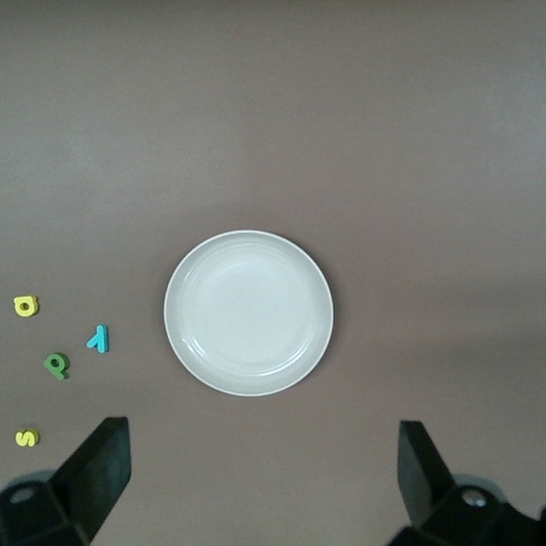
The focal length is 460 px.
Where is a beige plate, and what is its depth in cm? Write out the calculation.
Location: (249, 313)
Opposite edges: (163, 313), (333, 313)
Apparent size = 333 - 163 = 170 px
Real size ≈ 19.9 cm
Distance from the camera = focal length · real size / apparent size = 460 · 19.9 / 170 = 53.8 cm
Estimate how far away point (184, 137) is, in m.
0.535
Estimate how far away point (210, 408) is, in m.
0.575
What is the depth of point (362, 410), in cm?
56.8
